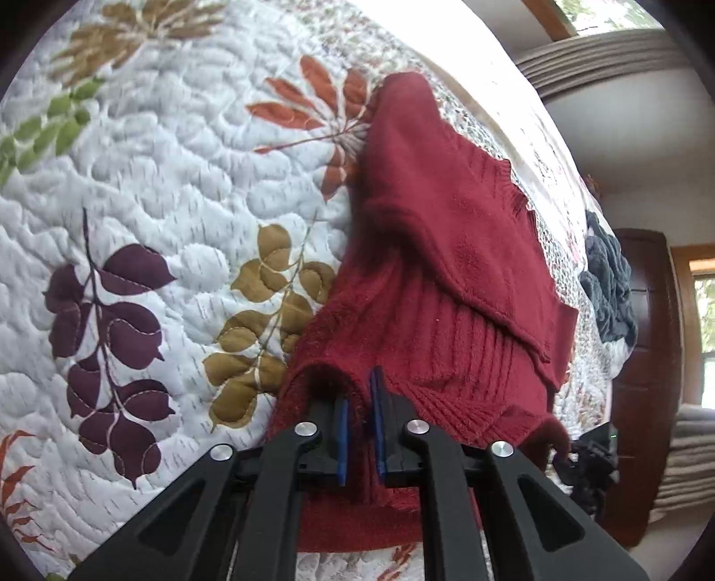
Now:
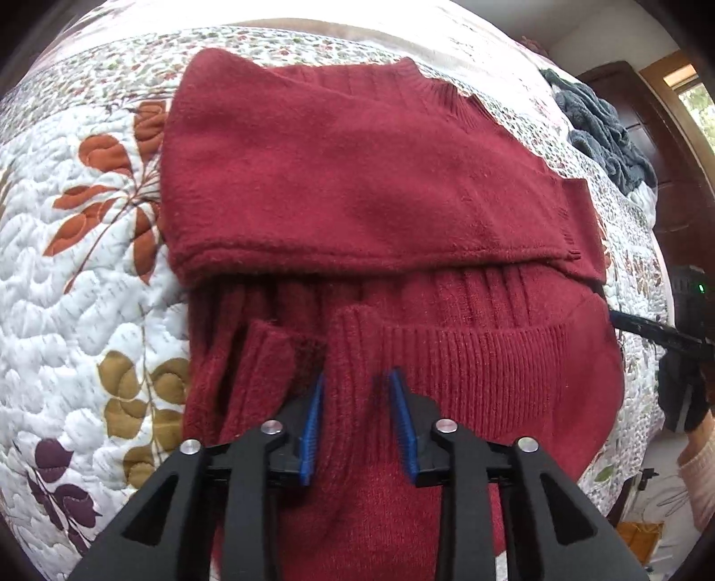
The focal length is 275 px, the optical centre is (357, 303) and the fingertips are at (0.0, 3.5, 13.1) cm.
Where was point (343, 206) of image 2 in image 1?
[451, 242]
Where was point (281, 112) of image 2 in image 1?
[441, 159]
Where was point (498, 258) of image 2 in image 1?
[510, 325]
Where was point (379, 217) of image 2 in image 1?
[464, 261]
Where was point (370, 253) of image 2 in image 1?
[456, 278]
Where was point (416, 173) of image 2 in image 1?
[489, 247]
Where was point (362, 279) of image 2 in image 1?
[444, 291]
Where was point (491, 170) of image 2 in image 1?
[524, 271]
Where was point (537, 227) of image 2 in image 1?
[534, 323]
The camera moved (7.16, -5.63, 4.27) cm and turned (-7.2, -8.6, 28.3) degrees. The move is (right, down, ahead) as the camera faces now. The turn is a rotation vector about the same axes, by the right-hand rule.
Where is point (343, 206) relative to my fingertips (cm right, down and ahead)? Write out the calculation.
In image 1: (451, 242)
Lens distortion: small
Corrected for the turn = (451, 242) rotated by (7.2, 8.6, -28.3) degrees = (449, 149)
Parallax in x = 449 − 343 = 106 px
Pixels from centre = 449 − 357 = 92 px
Depth = (focal length × move right − pixels from centre × move ahead) / parallax = (275 × 7.16 − 92 × 4.27) / 106 = (1969 − 392.84) / 106 = 1576.16 / 106 = 14.9 cm
Right of the camera ≈ -0.8 cm
Down from the camera ≈ -5.5 cm
Offset = (right, down, depth) − fingertips = (-0.8, -5.5, 14.9) − (0.0, 3.5, 13.1) = (-0.8, -9.0, 1.8) cm
If I closed now, would that point be between the fingertips? no
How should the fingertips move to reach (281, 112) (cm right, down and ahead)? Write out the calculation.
In image 1: (441, 159)
Lens distortion: too large to triangulate
Depth ≈ 13.6 cm
Right of the camera ≈ -4.7 cm
Down from the camera ≈ -11.9 cm
Offset = (right, down, depth) − fingertips = (-4.7, -11.9, 13.6) − (0.0, 3.5, 13.1) = (-4.7, -15.4, 0.5) cm
If I closed now, would that point be between the fingertips? no
